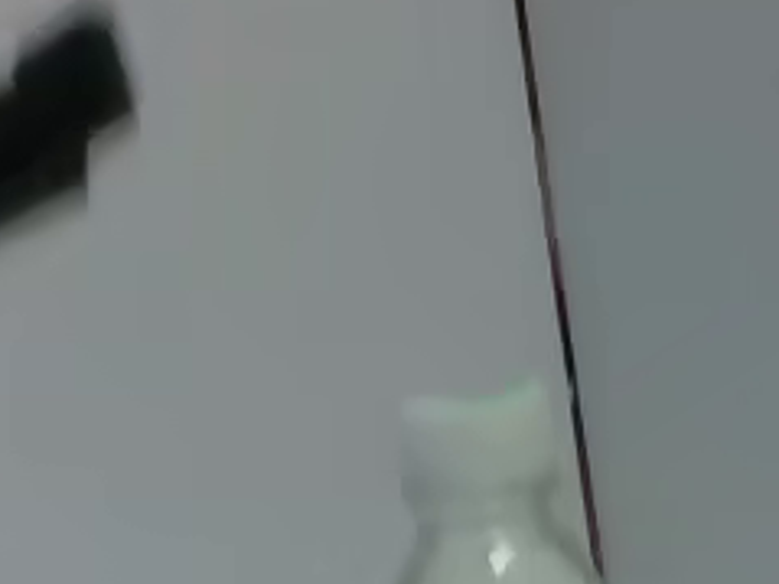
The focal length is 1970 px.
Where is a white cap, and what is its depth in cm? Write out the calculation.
Pixel: (461, 445)
Edges: (404, 454), (551, 429)
Size in pixels = √((551 − 404)² + (454 − 429)²) = 149 px
Physical size ≈ 2.9 cm
Distance = focal length × physical size / size in pixels = 1970 × 2.9 / 149 = 38.3 cm
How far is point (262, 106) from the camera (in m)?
0.82
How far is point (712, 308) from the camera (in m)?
0.78
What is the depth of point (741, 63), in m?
0.73
